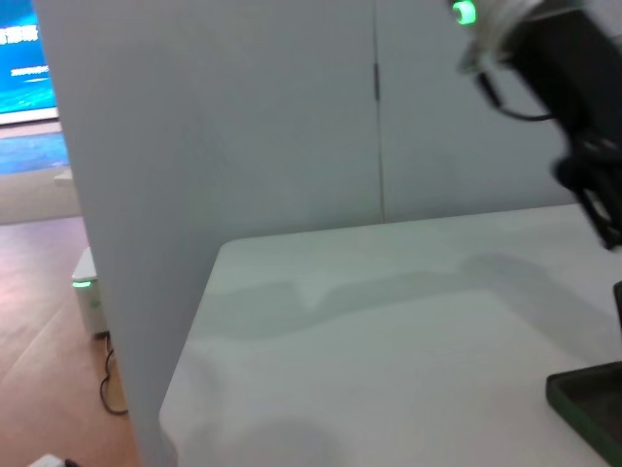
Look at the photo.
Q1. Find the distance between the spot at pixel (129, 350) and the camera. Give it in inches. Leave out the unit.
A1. 33.5

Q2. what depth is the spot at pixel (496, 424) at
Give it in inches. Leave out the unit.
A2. 15.0

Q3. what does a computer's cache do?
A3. It keeps frequently used data close at hand so it can be accessed faster.

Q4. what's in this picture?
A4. A white table against grey panels, with a blurry black and white robot arm at the upper right, part of a dark tray at the lower right, and a bright blue screen in the background on the left.

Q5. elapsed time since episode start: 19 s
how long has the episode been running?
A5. It has been running for 19 seconds.

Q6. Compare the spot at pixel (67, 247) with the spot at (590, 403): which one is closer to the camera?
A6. spot at (590, 403)

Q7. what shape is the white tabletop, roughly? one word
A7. Rectangular

